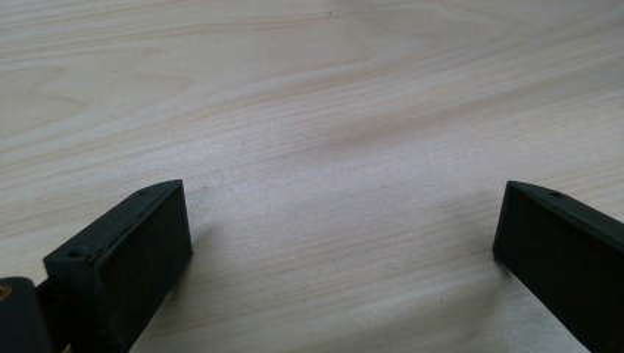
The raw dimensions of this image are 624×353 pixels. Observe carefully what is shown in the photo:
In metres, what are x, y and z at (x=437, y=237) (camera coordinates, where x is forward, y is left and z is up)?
(0.100, -0.039, -0.019)

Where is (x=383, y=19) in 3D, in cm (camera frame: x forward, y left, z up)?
(14.2, -3.2, 7.0)

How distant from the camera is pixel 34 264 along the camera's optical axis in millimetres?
97

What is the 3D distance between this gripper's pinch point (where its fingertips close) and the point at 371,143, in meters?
0.023

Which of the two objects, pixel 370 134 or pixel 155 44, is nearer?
pixel 370 134

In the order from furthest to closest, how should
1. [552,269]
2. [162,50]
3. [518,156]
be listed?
1. [162,50]
2. [518,156]
3. [552,269]

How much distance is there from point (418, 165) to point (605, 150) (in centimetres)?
6.8

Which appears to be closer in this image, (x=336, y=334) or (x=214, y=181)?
(x=336, y=334)

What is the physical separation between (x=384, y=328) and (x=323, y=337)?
17 millimetres

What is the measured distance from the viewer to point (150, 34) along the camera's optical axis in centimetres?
14.0

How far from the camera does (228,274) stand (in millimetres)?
95

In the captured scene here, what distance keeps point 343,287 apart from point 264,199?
37 mm

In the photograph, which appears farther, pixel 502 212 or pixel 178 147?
pixel 178 147

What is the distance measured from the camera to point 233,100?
0.405 feet

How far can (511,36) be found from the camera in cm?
13.8

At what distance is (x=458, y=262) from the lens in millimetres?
97

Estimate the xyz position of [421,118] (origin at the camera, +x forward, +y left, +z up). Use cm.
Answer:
(11.9, -4.1, 2.2)

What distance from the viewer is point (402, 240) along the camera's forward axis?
100 mm

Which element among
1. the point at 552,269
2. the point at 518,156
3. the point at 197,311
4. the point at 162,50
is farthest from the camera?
the point at 162,50

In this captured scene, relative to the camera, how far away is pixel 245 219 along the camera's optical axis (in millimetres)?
103

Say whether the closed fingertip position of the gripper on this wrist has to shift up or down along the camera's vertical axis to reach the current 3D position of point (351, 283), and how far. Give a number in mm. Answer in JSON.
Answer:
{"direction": "down", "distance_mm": 24}

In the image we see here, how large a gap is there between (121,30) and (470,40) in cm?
15.3

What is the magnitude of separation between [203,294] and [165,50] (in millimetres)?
103

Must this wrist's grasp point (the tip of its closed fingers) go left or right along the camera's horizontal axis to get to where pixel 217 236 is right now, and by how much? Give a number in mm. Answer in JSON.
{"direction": "left", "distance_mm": 39}

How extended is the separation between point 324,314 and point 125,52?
0.432 ft

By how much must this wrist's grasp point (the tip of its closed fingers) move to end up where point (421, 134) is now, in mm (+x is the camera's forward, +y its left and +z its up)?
(3, -30, 23)

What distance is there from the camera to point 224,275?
95 millimetres
